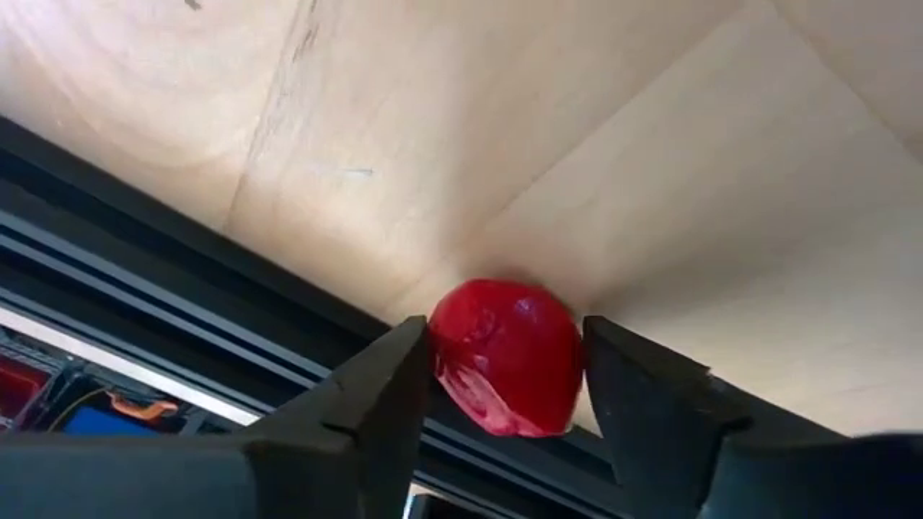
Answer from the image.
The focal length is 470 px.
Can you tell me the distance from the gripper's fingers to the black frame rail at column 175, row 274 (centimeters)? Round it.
About 8 centimeters.
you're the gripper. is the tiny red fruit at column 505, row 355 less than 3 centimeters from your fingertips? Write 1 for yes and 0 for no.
1
